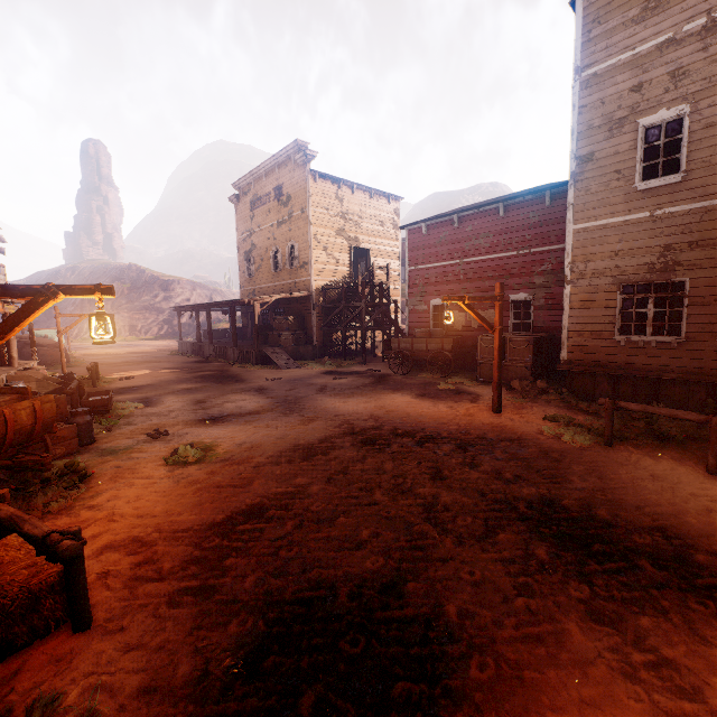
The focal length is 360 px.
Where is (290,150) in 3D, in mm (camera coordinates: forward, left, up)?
(21516, 4068, 12472)

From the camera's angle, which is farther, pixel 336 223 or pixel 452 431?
pixel 336 223

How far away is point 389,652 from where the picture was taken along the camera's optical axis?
281 centimetres

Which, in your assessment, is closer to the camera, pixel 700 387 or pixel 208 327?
pixel 700 387

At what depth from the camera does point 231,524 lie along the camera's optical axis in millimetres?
4633

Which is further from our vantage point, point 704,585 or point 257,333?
point 257,333

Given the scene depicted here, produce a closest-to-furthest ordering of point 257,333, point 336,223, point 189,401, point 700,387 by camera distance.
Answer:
point 700,387 < point 189,401 < point 257,333 < point 336,223

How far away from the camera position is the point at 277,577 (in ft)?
12.0

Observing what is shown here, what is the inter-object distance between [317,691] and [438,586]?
1.44m

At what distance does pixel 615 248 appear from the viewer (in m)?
9.61

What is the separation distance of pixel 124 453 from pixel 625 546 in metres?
8.35

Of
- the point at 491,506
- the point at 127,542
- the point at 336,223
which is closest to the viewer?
the point at 127,542

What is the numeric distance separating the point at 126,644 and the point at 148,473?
371 centimetres

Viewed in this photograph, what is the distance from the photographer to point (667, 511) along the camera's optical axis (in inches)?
185

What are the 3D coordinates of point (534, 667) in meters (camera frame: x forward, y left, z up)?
(2.68, -1.32, -2.31)

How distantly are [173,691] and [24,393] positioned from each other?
5.40 metres

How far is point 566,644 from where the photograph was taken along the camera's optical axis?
9.39 ft

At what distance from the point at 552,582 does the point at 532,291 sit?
497 inches

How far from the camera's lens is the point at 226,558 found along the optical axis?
398 centimetres

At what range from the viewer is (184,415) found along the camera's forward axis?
10.1 m

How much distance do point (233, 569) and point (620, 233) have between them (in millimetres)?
11474

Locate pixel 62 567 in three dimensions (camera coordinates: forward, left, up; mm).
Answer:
(3150, 2604, -1836)

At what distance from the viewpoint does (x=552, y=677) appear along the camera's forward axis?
2592mm
